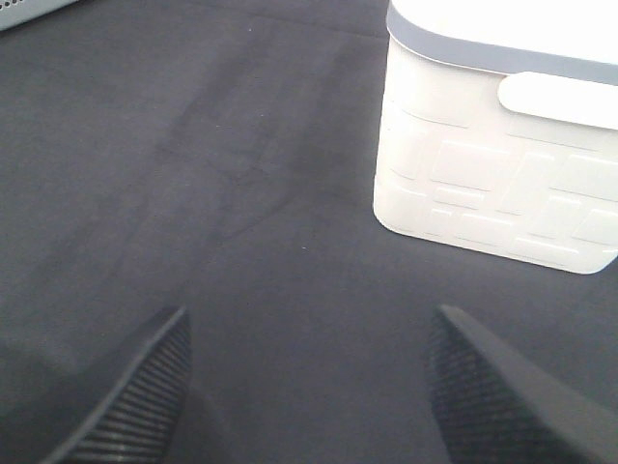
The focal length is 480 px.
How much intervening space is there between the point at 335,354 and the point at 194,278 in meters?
0.133

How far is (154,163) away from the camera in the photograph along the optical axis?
0.488 meters

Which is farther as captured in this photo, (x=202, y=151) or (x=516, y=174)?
(x=202, y=151)

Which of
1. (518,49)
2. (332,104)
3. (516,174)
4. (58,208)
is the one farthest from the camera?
(332,104)

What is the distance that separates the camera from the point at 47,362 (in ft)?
1.164

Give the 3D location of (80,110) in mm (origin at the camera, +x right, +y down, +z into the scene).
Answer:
(-250, -115, 534)

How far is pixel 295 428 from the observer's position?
336mm

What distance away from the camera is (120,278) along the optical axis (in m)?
0.403

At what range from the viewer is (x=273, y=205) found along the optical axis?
463 millimetres

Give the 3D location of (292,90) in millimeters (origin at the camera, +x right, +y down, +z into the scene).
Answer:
(-20, -149, 576)

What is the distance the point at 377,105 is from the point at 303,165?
0.439 feet

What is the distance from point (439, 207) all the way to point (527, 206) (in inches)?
2.60

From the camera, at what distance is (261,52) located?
0.622 metres

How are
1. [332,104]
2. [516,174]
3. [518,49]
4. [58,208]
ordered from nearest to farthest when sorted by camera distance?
1. [518,49]
2. [516,174]
3. [58,208]
4. [332,104]

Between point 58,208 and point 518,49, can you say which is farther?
point 58,208

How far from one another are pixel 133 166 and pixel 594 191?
40.4 centimetres

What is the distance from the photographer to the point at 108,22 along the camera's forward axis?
0.646 m

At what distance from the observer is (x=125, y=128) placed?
51.9 centimetres

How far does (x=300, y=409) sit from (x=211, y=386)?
6.6 centimetres

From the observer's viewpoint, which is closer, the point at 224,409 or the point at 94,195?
the point at 224,409

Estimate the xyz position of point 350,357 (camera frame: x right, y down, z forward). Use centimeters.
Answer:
(3.1, 10.9, 37.1)

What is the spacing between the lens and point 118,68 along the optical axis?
584 millimetres

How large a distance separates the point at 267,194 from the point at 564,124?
26.1 centimetres
